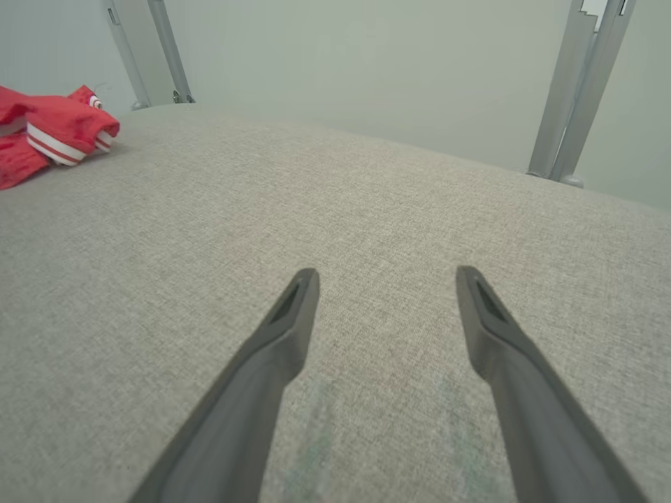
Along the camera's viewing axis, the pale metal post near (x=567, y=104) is 475 mm out.
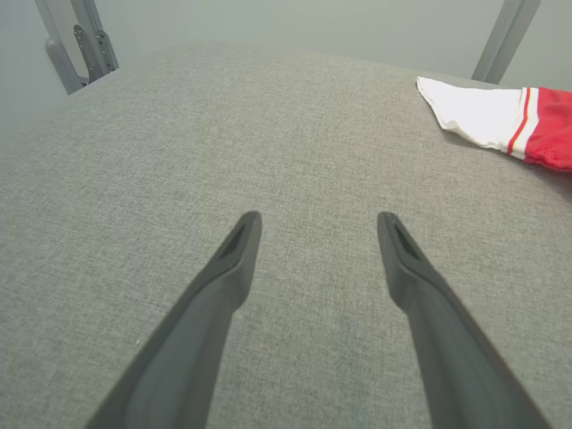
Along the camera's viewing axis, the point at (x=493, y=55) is 581 mm out.
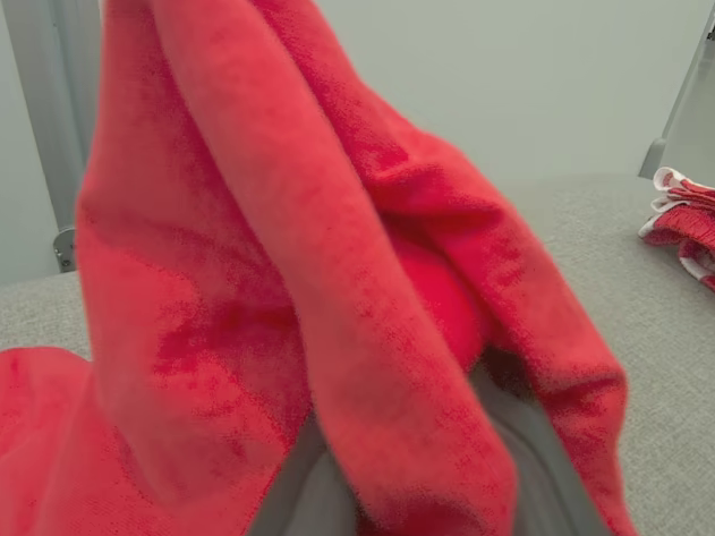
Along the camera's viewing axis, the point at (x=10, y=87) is 509 mm out.
